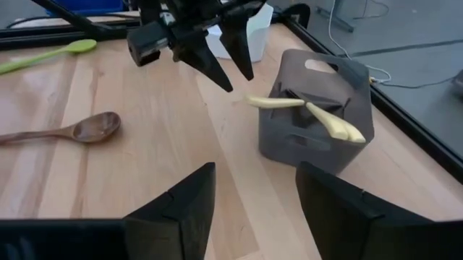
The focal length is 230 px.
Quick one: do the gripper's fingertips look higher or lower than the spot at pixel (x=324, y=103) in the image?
lower
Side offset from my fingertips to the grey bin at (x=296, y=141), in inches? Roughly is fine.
right: 3 inches
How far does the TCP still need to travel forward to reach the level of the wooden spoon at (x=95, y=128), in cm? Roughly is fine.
23 centimeters
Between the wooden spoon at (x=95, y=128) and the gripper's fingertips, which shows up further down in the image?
the gripper's fingertips
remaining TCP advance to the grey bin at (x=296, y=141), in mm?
174 millimeters
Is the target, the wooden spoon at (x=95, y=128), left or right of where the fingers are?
left
